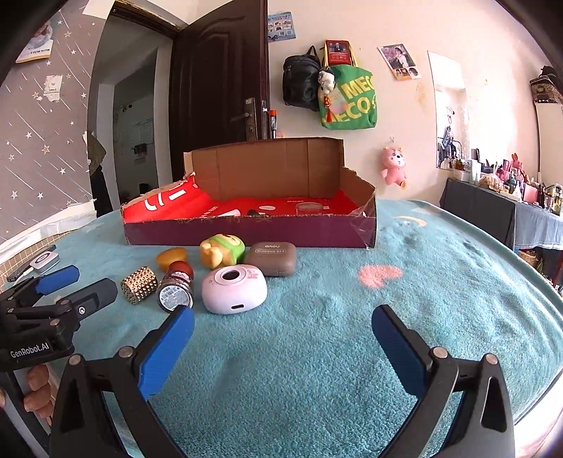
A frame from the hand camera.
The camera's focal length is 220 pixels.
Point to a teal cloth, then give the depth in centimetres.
352,352, 11.2 cm
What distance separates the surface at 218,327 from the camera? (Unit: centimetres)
around 13.7 cm
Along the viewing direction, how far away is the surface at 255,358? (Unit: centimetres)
around 11.3 cm
